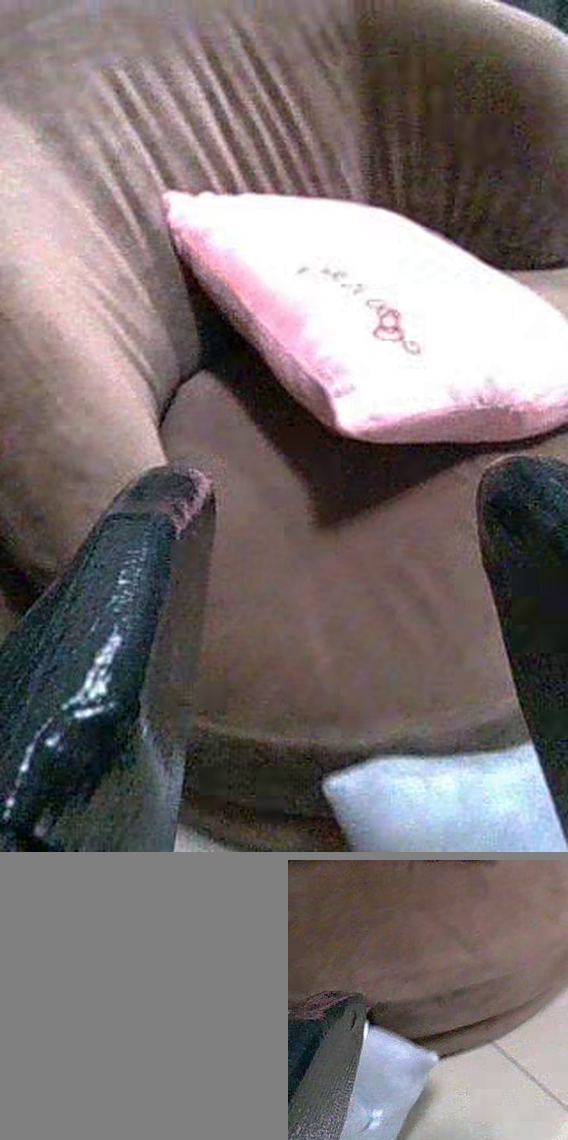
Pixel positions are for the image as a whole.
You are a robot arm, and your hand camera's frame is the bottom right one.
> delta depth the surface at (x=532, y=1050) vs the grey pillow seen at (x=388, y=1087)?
approximately 0.337 m
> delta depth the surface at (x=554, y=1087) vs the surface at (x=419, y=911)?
approximately 0.281 m
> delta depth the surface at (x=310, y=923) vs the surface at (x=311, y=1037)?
approximately 0.393 m
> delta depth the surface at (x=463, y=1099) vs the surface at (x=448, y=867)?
approximately 0.256 m
